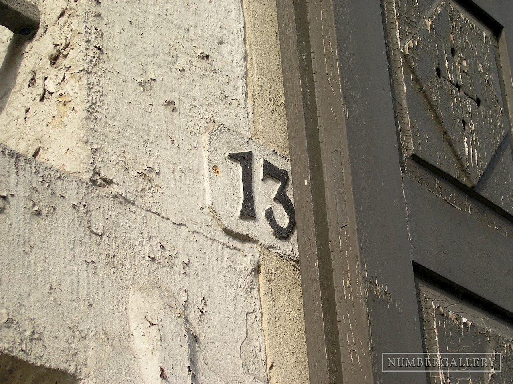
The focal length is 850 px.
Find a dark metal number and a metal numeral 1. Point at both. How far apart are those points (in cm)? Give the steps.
Dark metal number: at (280, 199), depth ≈ 95.1 cm
Metal numeral 1: at (245, 183), depth ≈ 92.2 cm
Offset in the image plane ≈ 4.2 cm
Depth offset = 95.1 - 92.2 = 2.9 cm
Straight-line distance = sqrt(offset in the image plane^2 + depth offset^2) = sqrt(4.2^2 + 2.9^2) = 5.1 cm
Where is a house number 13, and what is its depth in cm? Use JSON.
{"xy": [278, 196], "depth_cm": 95.0}
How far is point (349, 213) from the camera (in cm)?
84.5
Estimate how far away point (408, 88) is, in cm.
94.6
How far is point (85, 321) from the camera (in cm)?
76.4
